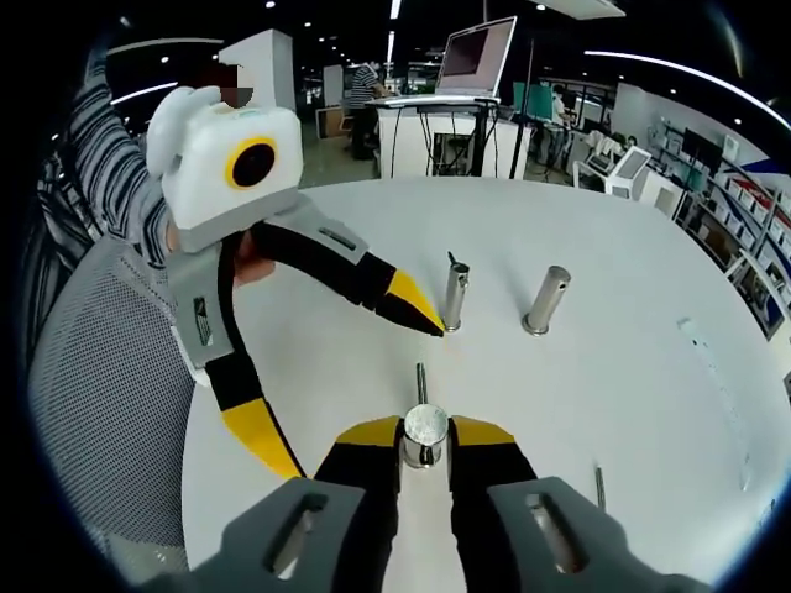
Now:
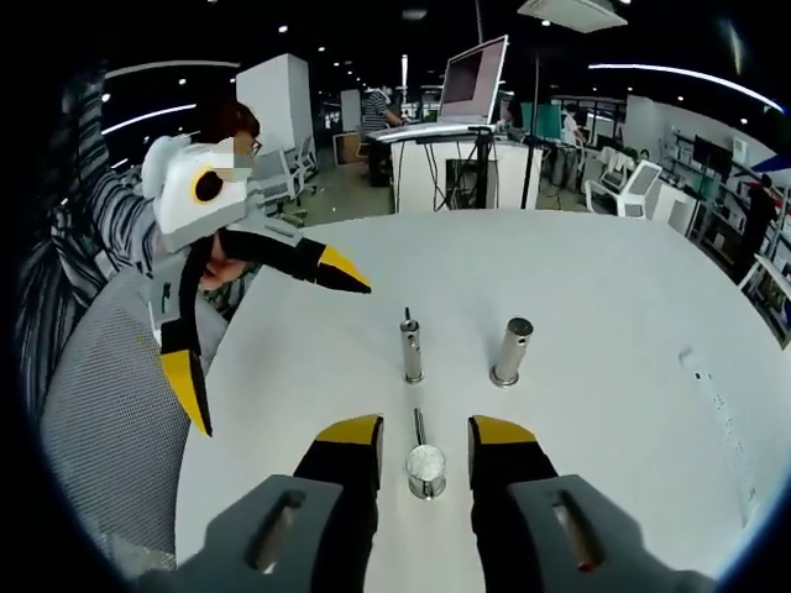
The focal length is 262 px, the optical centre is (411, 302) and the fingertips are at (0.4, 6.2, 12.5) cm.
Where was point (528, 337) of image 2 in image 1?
[567, 284]
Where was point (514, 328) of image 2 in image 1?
[556, 274]
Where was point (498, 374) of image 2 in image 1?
[531, 323]
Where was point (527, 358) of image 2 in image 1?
[559, 307]
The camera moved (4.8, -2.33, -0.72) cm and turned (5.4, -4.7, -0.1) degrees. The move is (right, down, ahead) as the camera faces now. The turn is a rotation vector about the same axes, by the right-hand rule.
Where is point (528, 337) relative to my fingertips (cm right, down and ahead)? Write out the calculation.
In image 1: (567, 284)
Lens distortion: too large to triangulate
Depth ≈ 17.3 cm
Right of the camera ≈ 8.3 cm
Down from the camera ≈ 2.5 cm
Offset = (right, down, depth) - fingertips = (8.3, 2.5, 17.3) - (0.4, 6.2, 12.5) = (7.9, -3.7, 4.8) cm
Between the fingers? no
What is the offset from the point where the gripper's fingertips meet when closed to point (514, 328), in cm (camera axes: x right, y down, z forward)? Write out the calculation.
In image 1: (556, 274)
Lens distortion: too large to triangulate
Depth ≈ 17.7 cm
Right of the camera ≈ 7.4 cm
Down from the camera ≈ 1.8 cm
Offset = (right, down, depth) - fingertips = (7.4, 1.8, 17.7) - (0.4, 6.2, 12.5) = (7.0, -4.4, 5.2) cm
Between the fingers? no
